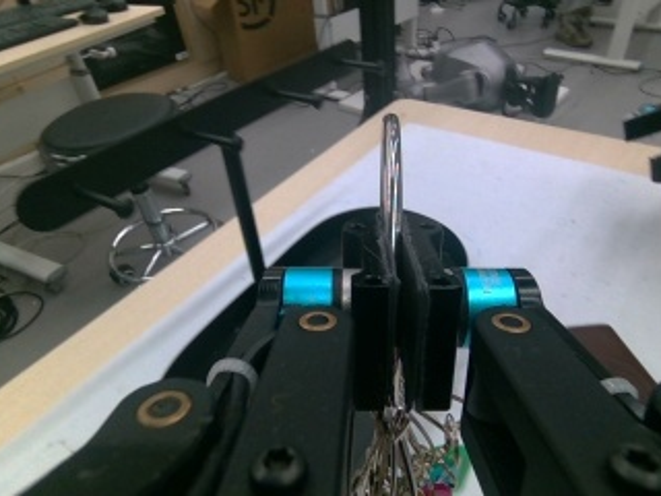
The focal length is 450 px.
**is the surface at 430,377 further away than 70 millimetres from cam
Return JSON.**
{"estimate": true}

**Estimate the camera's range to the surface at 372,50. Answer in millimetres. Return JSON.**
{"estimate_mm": 1356}

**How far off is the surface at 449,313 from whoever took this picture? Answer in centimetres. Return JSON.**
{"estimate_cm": 8.1}

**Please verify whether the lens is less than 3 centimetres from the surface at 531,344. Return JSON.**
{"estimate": false}

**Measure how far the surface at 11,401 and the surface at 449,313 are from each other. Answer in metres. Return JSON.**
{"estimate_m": 0.418}

